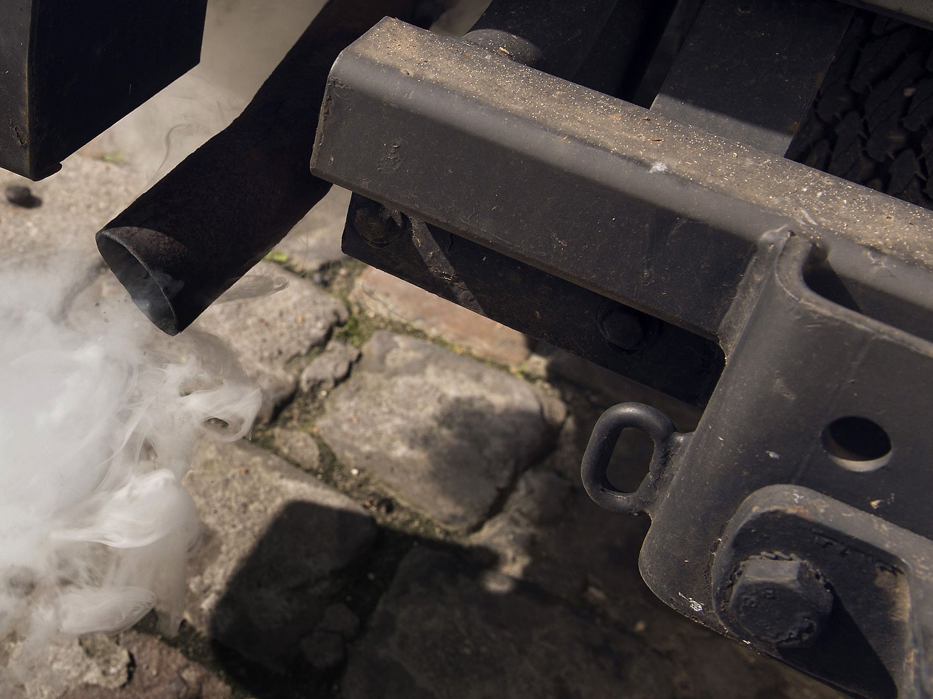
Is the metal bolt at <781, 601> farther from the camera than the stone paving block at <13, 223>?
no
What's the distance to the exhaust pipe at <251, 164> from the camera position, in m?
about 0.499 m
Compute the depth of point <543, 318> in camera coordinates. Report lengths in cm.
about 48.3 cm
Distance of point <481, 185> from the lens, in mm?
about 437 mm
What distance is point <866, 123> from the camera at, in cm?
about 52.0 cm
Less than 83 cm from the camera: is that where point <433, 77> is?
yes
